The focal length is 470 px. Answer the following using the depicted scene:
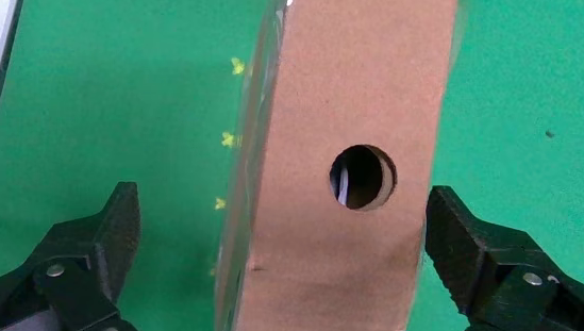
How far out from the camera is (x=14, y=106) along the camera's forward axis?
37.8 centimetres

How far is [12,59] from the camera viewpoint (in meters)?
0.38

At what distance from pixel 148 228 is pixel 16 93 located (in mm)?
162

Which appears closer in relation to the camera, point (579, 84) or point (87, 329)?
point (87, 329)

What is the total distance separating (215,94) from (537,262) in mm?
319

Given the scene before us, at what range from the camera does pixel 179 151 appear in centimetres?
38.9

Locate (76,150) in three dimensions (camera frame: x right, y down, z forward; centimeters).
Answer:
(-18.4, -1.3, 38.0)

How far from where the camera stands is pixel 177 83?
1.289 ft

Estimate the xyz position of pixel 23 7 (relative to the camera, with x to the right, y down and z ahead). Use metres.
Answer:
(-0.231, -0.136, 0.382)

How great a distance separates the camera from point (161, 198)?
386 mm

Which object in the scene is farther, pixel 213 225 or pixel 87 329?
pixel 213 225

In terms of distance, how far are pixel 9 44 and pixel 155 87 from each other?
0.469 ft

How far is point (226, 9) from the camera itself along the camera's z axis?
1.316ft

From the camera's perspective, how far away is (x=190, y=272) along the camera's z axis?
0.39 m

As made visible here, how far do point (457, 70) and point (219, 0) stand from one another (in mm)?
218

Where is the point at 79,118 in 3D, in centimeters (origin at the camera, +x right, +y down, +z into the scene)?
(-18.1, -4.0, 38.2)

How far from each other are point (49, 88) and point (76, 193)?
92mm

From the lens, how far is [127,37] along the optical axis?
15.31 inches

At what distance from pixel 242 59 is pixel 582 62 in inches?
11.81

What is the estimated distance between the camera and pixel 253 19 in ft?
1.32
